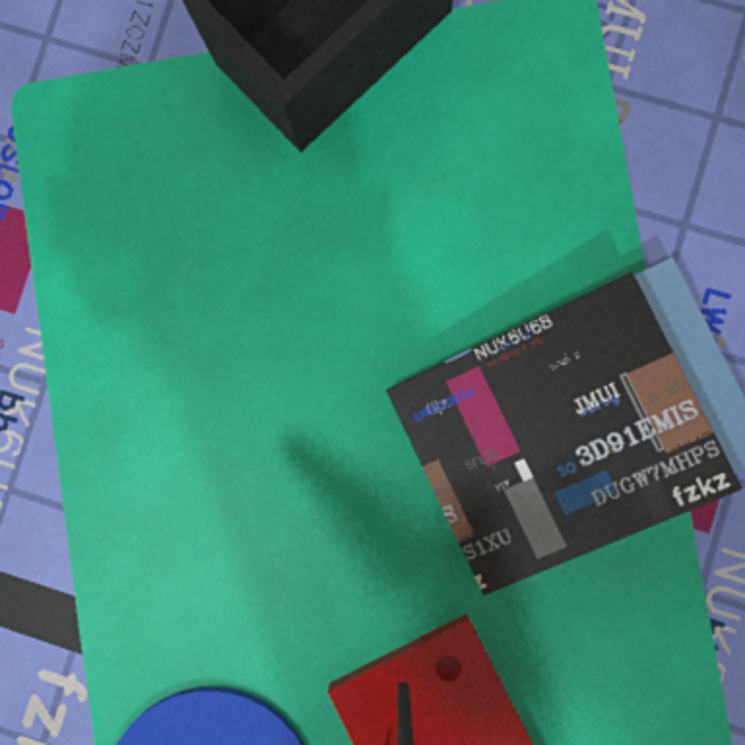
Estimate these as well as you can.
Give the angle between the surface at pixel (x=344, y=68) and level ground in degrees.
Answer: 90°
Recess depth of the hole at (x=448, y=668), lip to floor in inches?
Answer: 0.2 in
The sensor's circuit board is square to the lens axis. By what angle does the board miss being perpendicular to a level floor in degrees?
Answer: 87°
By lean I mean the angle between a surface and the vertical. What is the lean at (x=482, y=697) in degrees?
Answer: 90°
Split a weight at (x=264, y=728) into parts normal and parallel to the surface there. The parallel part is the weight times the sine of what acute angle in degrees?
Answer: 0°
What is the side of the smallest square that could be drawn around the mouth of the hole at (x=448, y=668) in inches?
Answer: 0.4 in
